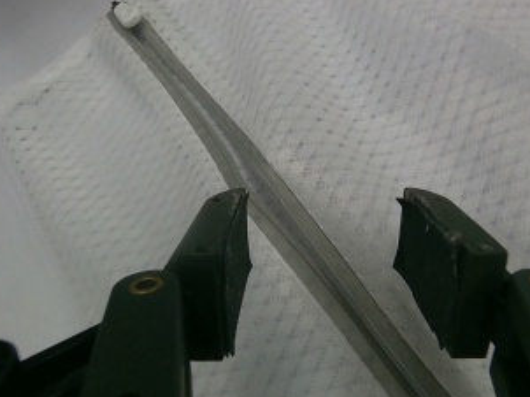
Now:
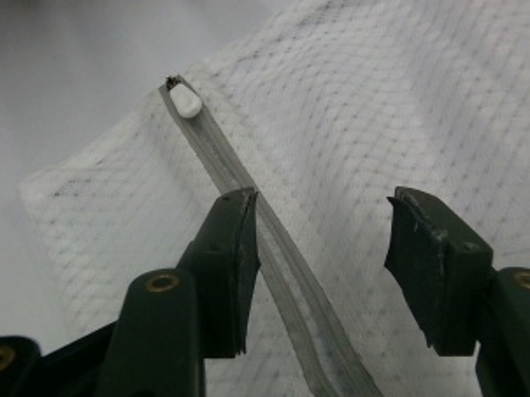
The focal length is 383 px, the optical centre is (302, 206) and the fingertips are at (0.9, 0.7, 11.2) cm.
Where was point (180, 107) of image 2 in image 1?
[122, 18]
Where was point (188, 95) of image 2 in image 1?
[128, 8]
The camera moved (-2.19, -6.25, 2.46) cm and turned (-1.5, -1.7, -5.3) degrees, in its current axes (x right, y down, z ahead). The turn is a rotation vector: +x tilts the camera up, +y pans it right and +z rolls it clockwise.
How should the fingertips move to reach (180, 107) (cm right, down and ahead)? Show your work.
Match in image 1: (122, 18)
Lens distortion: small
With the camera's turn undone = (122, 18) rotated by (1.5, 1.7, 5.3) degrees = (152, -8)
Disparity in y = -8 - 107 = -115 px
Pixels from centre = -8 - 206 = -214 px
Depth = (focal length × move down - pixels from centre × move ahead) / disparity = (383 × (-6.25) - (-214) × 2.46) / (-115) = (-2393.75 - (-526.44)) / (-115) = -1867.31 / (-115) = 16.2 cm
Right of the camera = (x - centre x) × depth / focal length = (180 - 302) × 16.2 / 383 = -5.2 cm
Down from the camera = (y - centre y) × depth / focal length = (107 - 206) × 16.2 / 383 = -4.2 cm
Offset = (right, down, depth) - fingertips = (-5.2, -4.2, 16.2) - (0.9, 0.7, 11.2) = (-6.1, -4.9, 5.0) cm
Between the fingers? no
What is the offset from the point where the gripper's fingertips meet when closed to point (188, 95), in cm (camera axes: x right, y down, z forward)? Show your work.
Match in image 1: (128, 8)
Lens distortion: small
With the camera's turn undone = (128, 8) rotated by (1.5, 1.7, 5.3) degrees = (159, -17)
Disparity in y = -17 - 95 = -112 px
Pixels from centre = -17 - 206 = -223 px
Depth = (focal length × move down - pixels from centre × move ahead) / disparity = (383 × (-6.25) - (-223) × 2.46) / (-112) = (-2393.75 - (-548.58)) / (-112) = -1845.17 / (-112) = 16.5 cm
Right of the camera = (x - centre x) × depth / focal length = (188 - 302) × 16.5 / 383 = -4.9 cm
Down from the camera = (y - centre y) × depth / focal length = (95 - 206) × 16.5 / 383 = -4.8 cm
Offset = (right, down, depth) - fingertips = (-4.9, -4.8, 16.5) - (0.9, 0.7, 11.2) = (-5.8, -5.5, 5.3) cm
Between the fingers? no
